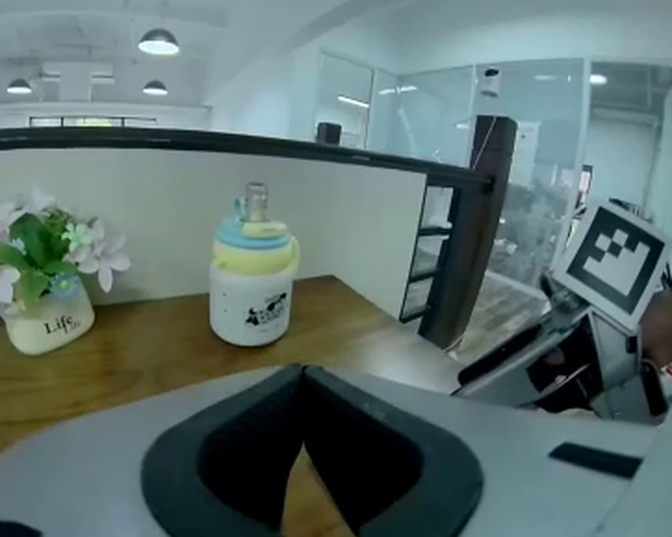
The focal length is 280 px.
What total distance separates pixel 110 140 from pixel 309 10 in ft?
8.489

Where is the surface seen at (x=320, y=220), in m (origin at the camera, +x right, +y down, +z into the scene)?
(-0.031, -0.099, 0.568)

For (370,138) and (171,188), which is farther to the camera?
(370,138)

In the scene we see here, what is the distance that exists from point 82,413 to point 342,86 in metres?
3.984

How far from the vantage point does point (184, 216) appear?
404 millimetres

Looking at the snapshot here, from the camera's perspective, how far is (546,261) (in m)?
2.739

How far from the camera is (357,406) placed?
0.081 meters

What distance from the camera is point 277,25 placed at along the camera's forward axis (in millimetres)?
2255

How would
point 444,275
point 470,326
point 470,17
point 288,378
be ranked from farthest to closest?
point 470,17
point 470,326
point 444,275
point 288,378

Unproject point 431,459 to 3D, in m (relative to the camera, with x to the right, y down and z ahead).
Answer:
(0.021, 0.042, 0.056)

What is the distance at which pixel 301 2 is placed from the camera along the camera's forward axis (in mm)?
1881

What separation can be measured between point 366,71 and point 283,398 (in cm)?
426.8

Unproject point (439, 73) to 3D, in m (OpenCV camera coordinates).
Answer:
(1.456, -2.535, 3.149)

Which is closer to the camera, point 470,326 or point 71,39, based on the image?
point 470,326

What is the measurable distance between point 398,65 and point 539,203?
8.875 ft

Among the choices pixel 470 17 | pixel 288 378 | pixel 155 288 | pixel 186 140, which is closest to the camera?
pixel 288 378

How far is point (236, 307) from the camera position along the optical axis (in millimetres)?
339

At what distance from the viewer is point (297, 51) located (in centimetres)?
257.8

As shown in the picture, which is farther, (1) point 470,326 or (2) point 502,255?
(2) point 502,255

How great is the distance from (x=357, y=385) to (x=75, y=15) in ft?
18.413

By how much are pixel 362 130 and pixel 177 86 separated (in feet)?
12.608

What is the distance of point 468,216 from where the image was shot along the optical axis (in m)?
1.152

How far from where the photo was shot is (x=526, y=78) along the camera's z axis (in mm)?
2386
